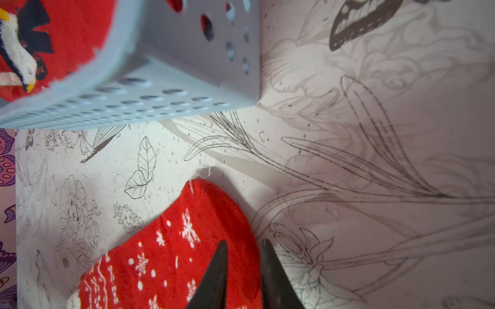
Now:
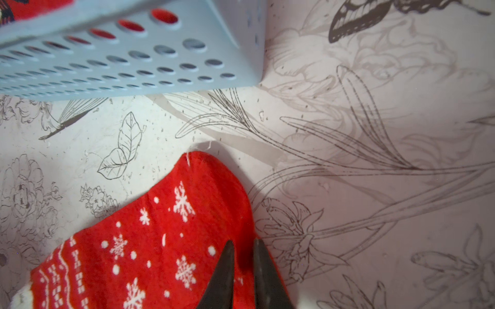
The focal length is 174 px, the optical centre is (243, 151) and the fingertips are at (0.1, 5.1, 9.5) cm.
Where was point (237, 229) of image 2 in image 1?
[243, 256]
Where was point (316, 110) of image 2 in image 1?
[320, 128]
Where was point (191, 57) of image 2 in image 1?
[177, 98]
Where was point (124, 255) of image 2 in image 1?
[146, 272]
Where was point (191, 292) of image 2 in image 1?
out of view
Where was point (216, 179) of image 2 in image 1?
[216, 208]
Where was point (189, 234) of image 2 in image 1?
[196, 260]
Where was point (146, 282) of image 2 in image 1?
[163, 301]
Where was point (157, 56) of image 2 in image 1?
[145, 101]
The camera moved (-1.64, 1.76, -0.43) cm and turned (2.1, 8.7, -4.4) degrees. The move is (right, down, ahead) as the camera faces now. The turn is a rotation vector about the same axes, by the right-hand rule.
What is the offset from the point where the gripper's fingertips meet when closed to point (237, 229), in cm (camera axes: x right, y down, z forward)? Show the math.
Same point in image 1: (243, 256)
Lens distortion: small
With the camera's turn undone = (243, 256) rotated by (-2.1, -8.7, 4.4) degrees = (207, 265)
Disparity in y = 265 - 229 = 36 px
Pixels from centre = 265 - 151 = 114 px
Depth = (focal length * move down - pixels from centre * move ahead) / disparity = (174 * 1.76 - 114 * (-0.43)) / 36 = (306.24 - (-49.02)) / 36 = 355.26 / 36 = 9.9 cm
Right of the camera ~ -0.3 cm
Down from the camera ~ 4.1 cm
Offset = (right, down, depth) - fingertips = (-0.3, 4.1, 9.9) - (0.1, 5.1, 9.5) = (-0.4, -1.0, 0.4) cm
Between the fingers? maybe
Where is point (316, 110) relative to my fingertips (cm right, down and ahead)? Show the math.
Same point in image 1: (320, 128)
Lens distortion: small
With the camera's turn undone = (320, 128) rotated by (-2.1, -8.7, 4.4) degrees = (291, 140)
Disparity in y = 140 - 110 = 30 px
Pixels from centre = 140 - 151 = -11 px
Depth = (focal length * move down - pixels from centre * move ahead) / disparity = (174 * 1.76 - (-11) * (-0.43)) / 30 = (306.24 - 4.73) / 30 = 301.51 / 30 = 10.1 cm
Right of the camera ~ 4.2 cm
Down from the camera ~ -2.2 cm
Offset = (right, down, depth) - fingertips = (4.2, -2.2, 10.1) - (0.1, 5.1, 9.5) = (4.1, -7.3, 0.6) cm
Between the fingers? no
